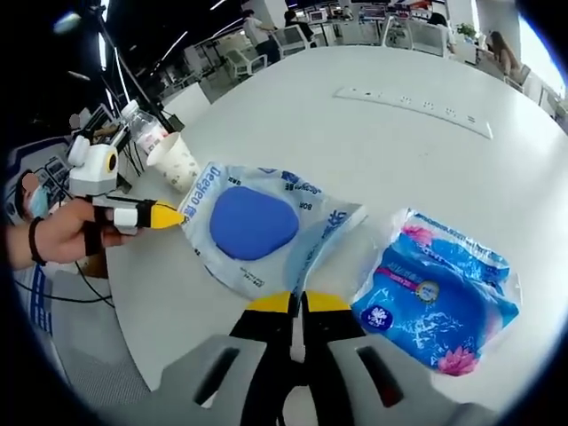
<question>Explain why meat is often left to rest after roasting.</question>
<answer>Resting lets the juices settle back through the meat, so less is lost when it is cut.</answer>
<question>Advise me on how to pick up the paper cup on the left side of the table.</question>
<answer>Grip it lightly around its side and keep it upright so it doesn't crush or spill.</answer>
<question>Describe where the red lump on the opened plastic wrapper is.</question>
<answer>The lump on the wrapper is blue, not red.</answer>
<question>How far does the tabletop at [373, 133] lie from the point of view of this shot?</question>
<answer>About 215 millimetres.</answer>
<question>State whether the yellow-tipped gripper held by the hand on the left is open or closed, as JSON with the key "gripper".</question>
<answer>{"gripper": "closed"}</answer>
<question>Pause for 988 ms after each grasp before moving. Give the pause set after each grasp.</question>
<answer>988 ms</answer>
